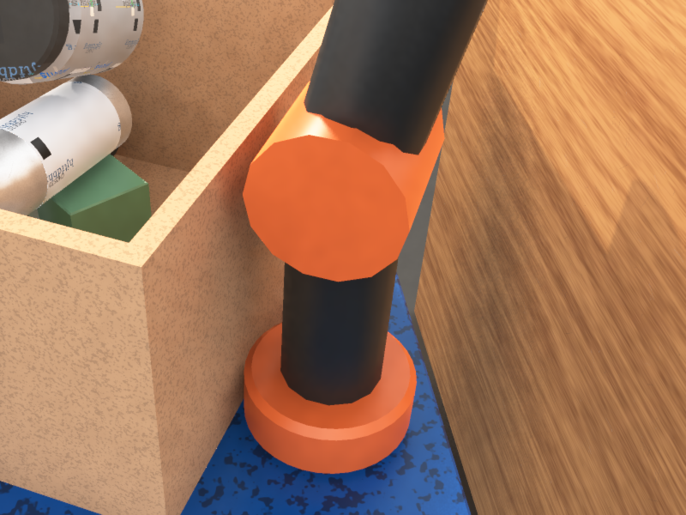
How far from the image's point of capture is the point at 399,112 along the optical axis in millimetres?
328

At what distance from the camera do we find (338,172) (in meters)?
0.334

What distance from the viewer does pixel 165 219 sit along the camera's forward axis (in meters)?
0.327

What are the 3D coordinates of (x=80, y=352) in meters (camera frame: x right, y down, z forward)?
(-0.107, 0.039, 0.345)

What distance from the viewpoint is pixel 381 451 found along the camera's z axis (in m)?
0.445

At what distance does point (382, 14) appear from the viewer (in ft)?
0.995

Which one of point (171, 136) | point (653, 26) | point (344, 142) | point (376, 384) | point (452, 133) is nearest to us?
point (344, 142)

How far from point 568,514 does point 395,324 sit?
1.533 feet

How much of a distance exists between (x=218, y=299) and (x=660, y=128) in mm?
447

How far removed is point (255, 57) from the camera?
574 millimetres

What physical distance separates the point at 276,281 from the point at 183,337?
0.131 metres

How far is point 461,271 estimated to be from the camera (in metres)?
1.233

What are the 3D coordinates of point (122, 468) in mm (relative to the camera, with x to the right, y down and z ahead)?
(-101, 96, 387)

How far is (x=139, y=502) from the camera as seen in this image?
0.400 metres

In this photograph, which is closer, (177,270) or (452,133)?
(177,270)

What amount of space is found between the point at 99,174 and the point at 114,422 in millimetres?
221

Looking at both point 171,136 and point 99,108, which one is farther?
point 171,136

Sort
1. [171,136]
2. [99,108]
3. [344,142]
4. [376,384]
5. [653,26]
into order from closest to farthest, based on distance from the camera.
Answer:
1. [344,142]
2. [376,384]
3. [99,108]
4. [171,136]
5. [653,26]

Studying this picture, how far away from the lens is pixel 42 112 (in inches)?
19.32

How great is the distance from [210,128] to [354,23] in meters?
0.325

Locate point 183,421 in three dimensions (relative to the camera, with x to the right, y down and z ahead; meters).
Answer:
(-0.074, 0.075, 0.390)

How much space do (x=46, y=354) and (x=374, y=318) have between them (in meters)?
0.150

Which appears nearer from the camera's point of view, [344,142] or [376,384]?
[344,142]
